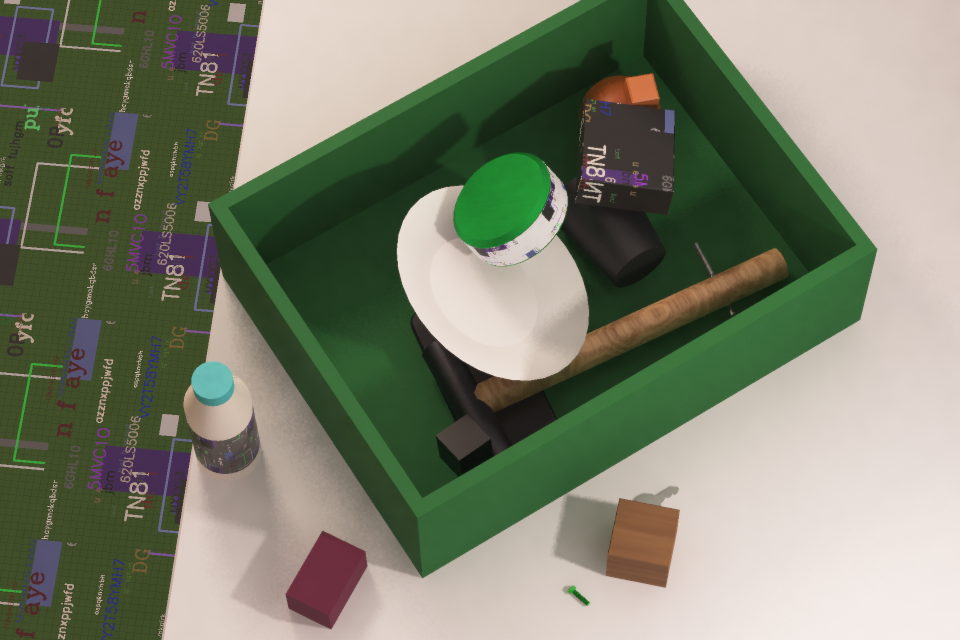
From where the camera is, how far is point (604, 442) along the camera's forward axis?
2.13 meters

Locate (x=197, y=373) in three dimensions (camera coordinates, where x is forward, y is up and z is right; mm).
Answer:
(2078, -39, -204)

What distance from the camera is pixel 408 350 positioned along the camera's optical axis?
2.23 meters

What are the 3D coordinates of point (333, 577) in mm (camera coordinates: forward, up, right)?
(2114, -190, -108)

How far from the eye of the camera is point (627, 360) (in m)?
2.22

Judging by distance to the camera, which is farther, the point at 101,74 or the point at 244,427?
the point at 101,74

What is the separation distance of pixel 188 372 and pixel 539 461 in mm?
1158

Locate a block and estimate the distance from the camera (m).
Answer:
(464,445), 2.117 m

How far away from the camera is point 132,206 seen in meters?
3.27

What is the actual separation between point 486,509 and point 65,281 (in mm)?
1238

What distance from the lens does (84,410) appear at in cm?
316.4

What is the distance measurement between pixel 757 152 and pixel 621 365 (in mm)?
195

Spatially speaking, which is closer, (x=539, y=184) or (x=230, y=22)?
(x=539, y=184)

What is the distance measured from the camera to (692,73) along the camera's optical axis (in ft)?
7.40

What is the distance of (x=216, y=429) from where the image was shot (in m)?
2.10

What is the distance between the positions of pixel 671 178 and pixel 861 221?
18.4 cm

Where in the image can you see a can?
(510, 209)

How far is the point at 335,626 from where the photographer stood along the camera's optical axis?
2.13m

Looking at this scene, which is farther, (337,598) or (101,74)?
(101,74)
